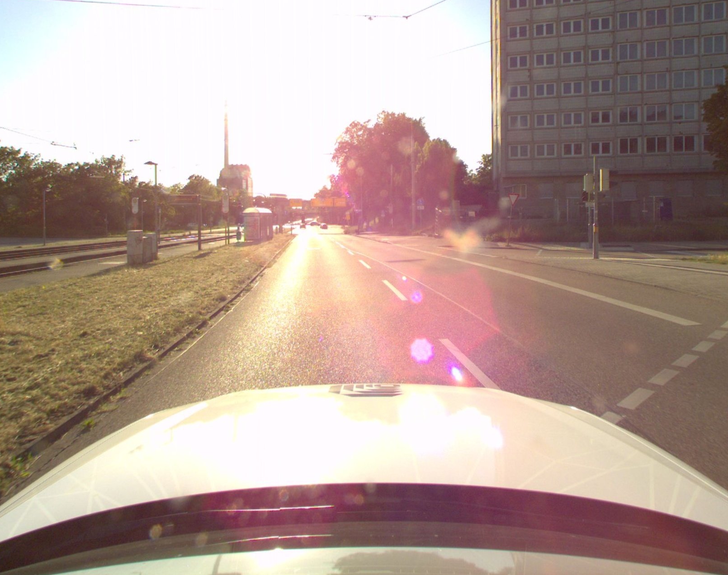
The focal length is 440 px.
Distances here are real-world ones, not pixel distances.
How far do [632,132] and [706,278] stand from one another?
34.0m

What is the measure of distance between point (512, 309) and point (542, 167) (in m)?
36.1

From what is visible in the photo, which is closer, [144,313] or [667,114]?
[144,313]

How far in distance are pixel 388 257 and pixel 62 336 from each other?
1286cm

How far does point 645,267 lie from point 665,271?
34.5 inches

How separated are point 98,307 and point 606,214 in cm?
2837

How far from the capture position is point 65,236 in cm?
6139

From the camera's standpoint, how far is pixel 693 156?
118ft

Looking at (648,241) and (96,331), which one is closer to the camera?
(96,331)

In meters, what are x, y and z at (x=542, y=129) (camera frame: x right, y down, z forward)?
(15.84, -13.77, 37.48)

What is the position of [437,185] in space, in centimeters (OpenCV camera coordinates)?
(741, -1025, 4351)

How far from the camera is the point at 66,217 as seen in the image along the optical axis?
6444 centimetres

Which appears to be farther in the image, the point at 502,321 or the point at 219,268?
the point at 219,268

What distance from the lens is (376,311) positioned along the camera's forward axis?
7.51 metres

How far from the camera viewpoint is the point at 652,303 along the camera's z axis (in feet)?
24.0

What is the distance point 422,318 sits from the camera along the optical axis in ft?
22.2

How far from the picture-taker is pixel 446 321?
6545 mm

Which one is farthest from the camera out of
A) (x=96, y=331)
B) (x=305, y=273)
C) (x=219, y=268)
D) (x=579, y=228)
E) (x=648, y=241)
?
(x=579, y=228)

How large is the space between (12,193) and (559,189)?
6972cm

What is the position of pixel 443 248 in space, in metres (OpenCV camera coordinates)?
(4.20, -2.11, 23.36)

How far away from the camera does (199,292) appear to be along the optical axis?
947 centimetres

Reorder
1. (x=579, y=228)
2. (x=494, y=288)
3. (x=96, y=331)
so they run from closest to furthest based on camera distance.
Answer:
1. (x=96, y=331)
2. (x=494, y=288)
3. (x=579, y=228)

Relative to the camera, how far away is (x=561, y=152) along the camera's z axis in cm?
3812
